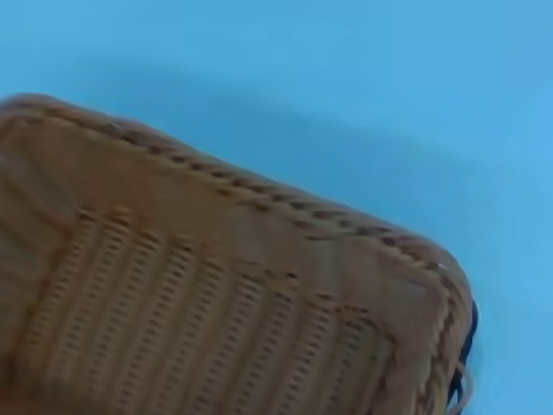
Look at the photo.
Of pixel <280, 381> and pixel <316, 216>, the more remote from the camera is pixel <280, 381>.
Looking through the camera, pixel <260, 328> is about 62 cm away.
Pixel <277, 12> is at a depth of 73 cm.
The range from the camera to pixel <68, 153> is 59 cm.
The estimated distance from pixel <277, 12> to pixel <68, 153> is 21 cm.
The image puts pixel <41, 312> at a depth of 65 cm.
